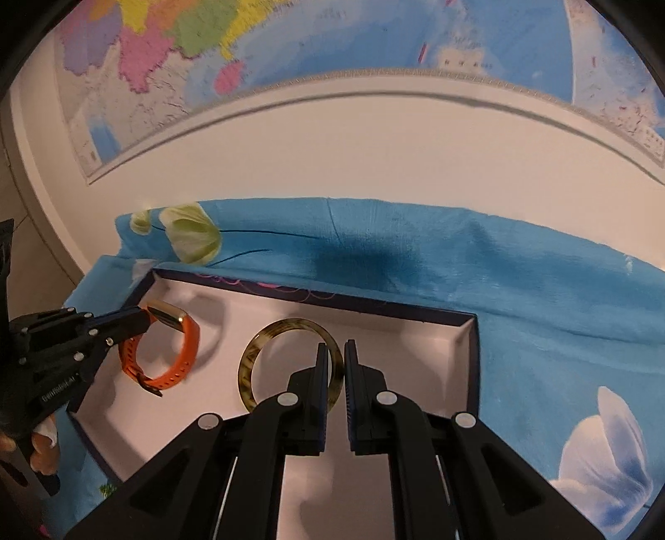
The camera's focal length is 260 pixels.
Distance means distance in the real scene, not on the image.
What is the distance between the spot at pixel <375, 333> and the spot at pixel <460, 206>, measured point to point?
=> around 0.126 metres
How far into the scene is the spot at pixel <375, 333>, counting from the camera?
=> around 0.169 metres
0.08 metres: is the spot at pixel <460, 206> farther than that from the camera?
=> yes
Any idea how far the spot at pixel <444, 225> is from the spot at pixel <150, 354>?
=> around 0.278 metres
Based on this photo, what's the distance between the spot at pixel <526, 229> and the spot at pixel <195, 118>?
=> around 0.330 metres
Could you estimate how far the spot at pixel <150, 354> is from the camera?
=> around 0.182 metres
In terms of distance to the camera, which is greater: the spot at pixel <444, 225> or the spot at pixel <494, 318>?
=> the spot at pixel <444, 225>
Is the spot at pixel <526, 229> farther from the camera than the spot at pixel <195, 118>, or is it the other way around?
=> the spot at pixel <195, 118>
